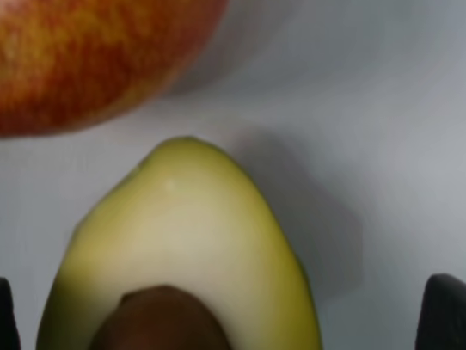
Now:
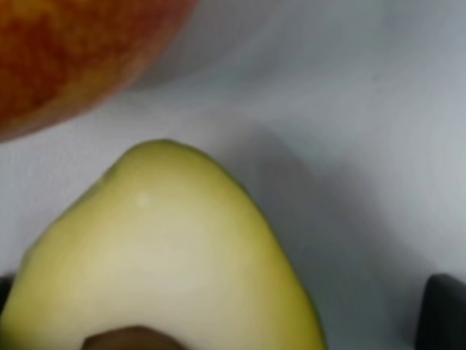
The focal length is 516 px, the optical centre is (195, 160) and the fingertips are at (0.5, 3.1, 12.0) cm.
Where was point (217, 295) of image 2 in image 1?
[227, 262]
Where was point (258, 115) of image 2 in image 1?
[262, 120]
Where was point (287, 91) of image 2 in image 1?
[287, 100]
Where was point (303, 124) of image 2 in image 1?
[301, 127]
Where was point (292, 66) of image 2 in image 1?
[291, 79]
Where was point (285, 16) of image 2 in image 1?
[285, 38]
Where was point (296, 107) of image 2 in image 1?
[294, 113]
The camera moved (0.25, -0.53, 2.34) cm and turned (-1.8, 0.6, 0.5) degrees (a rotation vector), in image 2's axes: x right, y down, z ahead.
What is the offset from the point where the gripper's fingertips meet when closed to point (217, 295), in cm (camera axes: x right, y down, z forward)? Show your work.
Match in image 1: (227, 262)
Lens distortion: small
Without the rotation = (227, 262) rotated by (1.8, -0.6, -0.5) degrees = (222, 245)
Disparity in y = 245 - 295 = -50 px
Pixels from centre = 245 - 160 = 85 px
Depth = (focal length * move down - pixels from centre * move ahead) / disparity = (516 * (-0.53) - 85 * 2.34) / (-50) = (-273.48 - 198.9) / (-50) = -472.38 / (-50) = 9.4 cm
Right of the camera = (x - centre x) * depth / focal length = (217 - 195) * 9.4 / 516 = 0.4 cm
Down from the camera = (y - centre y) * depth / focal length = (295 - 160) * 9.4 / 516 = 2.5 cm
From the fingertips = (right, down, depth) - fingertips = (0.4, 2.5, 9.4) - (0.5, 3.1, 12.0) = (-0.1, -0.6, -2.6) cm
Is that point where the fingertips would close? maybe
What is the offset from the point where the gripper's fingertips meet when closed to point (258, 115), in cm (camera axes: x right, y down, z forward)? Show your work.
Match in image 1: (262, 120)
Lens distortion: small
Without the rotation = (262, 120) rotated by (1.8, -0.6, -0.5) degrees = (256, 103)
Disparity in y = 103 - 115 = -12 px
Pixels from centre = 103 - 160 = -57 px
Depth = (focal length * move down - pixels from centre * move ahead) / disparity = (516 * (-0.53) - (-57) * 2.34) / (-12) = (-273.48 - (-133.38)) / (-12) = -140.1 / (-12) = 11.7 cm
Right of the camera = (x - centre x) * depth / focal length = (258 - 195) * 11.7 / 516 = 1.4 cm
Down from the camera = (y - centre y) * depth / focal length = (115 - 160) * 11.7 / 516 = -1.0 cm
From the fingertips = (right, down, depth) - fingertips = (1.4, -1.0, 11.7) - (0.5, 3.1, 12.0) = (0.9, -4.1, -0.3) cm
Is that point where the fingertips would close? no
